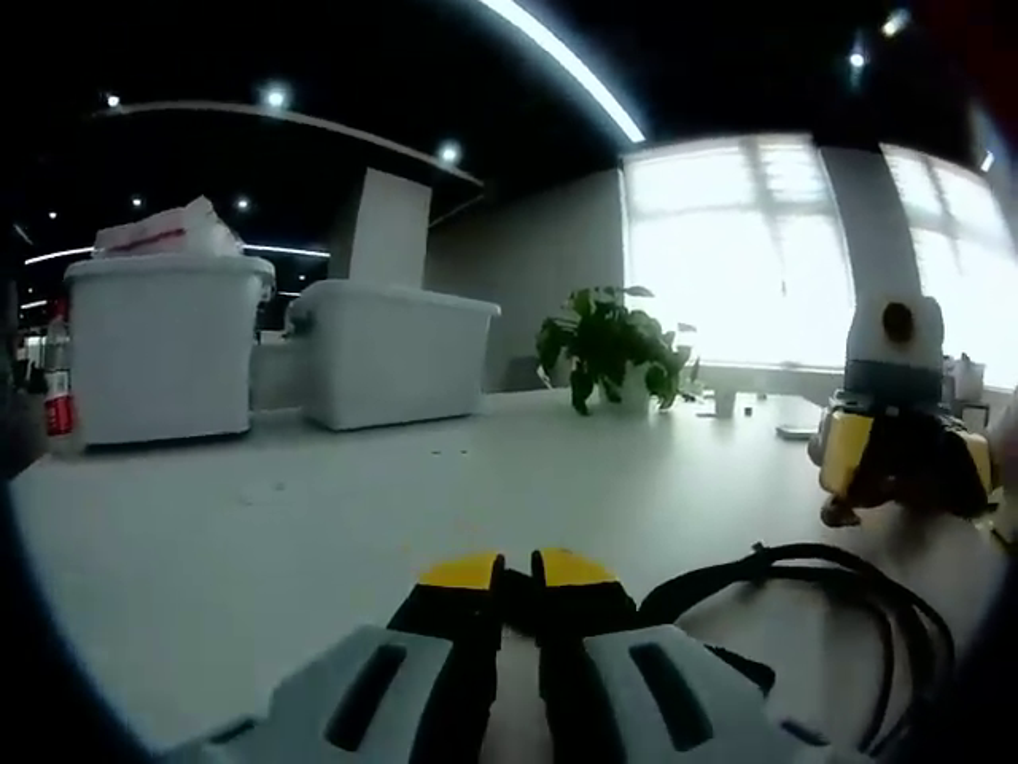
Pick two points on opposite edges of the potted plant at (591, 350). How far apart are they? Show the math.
Physical size ≈ 32.5 cm
Opposite edges: (538, 353), (672, 346)
Size in the image = sqrt((672 - 538)^2 + (353 - 346)^2) = 134 px
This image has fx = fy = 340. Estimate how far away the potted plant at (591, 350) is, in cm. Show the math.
Distance = focal length * physical size / size in the image = 340 * 32.5 / 134 = 82.5 cm
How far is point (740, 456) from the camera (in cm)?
38.0
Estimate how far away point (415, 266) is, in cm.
281.2
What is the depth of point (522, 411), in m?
0.811
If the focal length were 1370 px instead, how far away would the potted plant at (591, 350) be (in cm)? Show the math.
Distance = focal length * physical size / size in the image = 1370 * 32.5 / 134 = 332.3 cm
